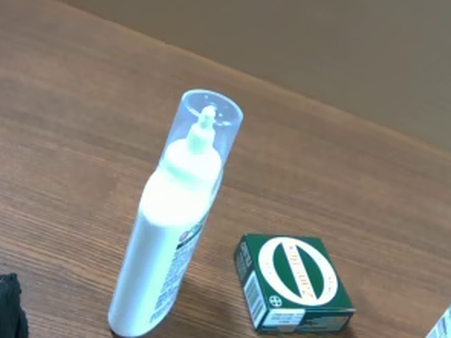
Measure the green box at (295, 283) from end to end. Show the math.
Physical size ≈ 6.9 cm
Edge pixels: (240, 283), (343, 283)
Size in pixels = 343 − 240 = 103 px
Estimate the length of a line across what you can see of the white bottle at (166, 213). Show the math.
Physical size ≈ 3.2 cm
Edge pixels: (140, 203), (201, 227)
Size in pixels = √((201 − 140)² + (227 − 203)²) = 66 px
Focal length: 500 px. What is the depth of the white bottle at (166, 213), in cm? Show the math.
Depth = focal length × physical size ÷ size in pixels = 500 × 3.2 ÷ 66 = 24.2 cm
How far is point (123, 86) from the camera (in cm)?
49.5
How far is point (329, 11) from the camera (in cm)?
58.2
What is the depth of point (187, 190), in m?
0.23
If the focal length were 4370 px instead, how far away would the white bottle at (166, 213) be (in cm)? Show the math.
Depth = focal length × physical size ÷ size in pixels = 4370 × 3.2 ÷ 66 = 211.9 cm
